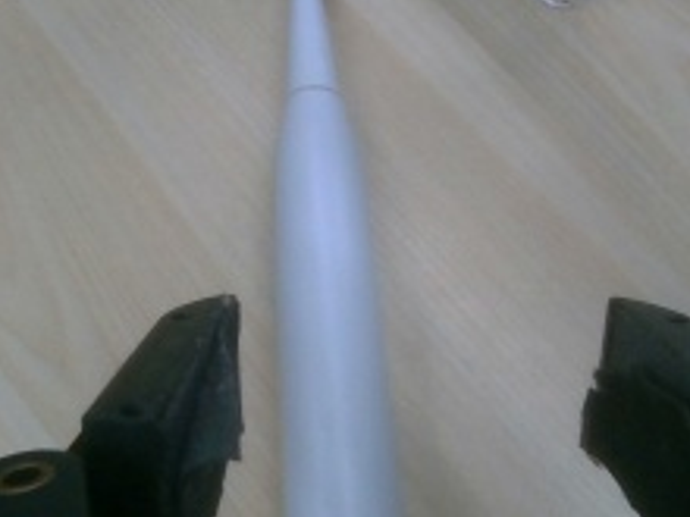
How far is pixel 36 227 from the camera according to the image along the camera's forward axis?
190 mm

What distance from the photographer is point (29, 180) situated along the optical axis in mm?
196

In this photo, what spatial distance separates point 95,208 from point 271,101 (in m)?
0.059

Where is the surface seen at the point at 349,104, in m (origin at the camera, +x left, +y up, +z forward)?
(-0.002, 0.045, 0.203)

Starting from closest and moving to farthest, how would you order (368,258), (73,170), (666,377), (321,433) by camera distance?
(666,377) → (321,433) → (368,258) → (73,170)

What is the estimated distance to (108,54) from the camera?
213 mm

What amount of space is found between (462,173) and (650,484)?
0.120 m

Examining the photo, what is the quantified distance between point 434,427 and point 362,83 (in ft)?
0.340

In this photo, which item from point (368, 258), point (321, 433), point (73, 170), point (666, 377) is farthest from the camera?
point (73, 170)

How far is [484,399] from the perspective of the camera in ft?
0.545

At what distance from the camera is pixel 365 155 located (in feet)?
0.642

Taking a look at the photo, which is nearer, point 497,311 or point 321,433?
point 321,433

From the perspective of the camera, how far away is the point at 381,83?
0.205m

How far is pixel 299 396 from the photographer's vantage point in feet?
0.516

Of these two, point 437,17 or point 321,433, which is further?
point 437,17

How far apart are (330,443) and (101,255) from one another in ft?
0.272

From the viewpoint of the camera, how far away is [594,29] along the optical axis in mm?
211

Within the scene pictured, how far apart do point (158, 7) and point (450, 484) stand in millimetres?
168

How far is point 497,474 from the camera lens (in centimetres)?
15.9

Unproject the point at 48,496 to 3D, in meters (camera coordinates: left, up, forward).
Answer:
(0.027, -0.022, 0.062)

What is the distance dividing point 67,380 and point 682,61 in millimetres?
197

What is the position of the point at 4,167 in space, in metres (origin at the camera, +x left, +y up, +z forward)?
(0.097, 0.026, 0.198)

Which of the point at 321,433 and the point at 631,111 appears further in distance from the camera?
the point at 631,111
